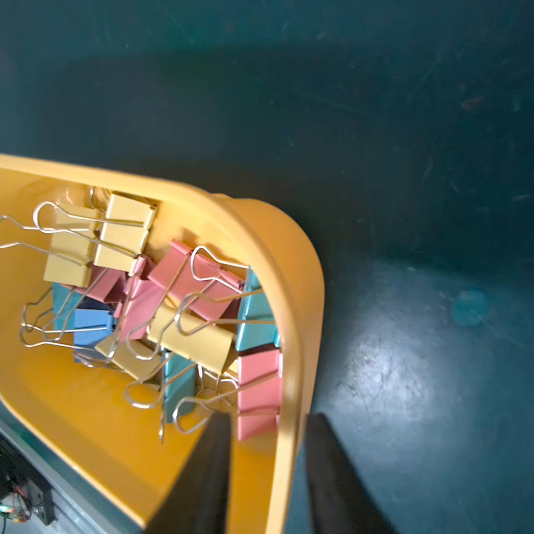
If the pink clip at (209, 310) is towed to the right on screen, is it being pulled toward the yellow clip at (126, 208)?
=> no
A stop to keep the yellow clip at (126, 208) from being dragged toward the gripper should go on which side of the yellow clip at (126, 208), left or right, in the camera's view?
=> right
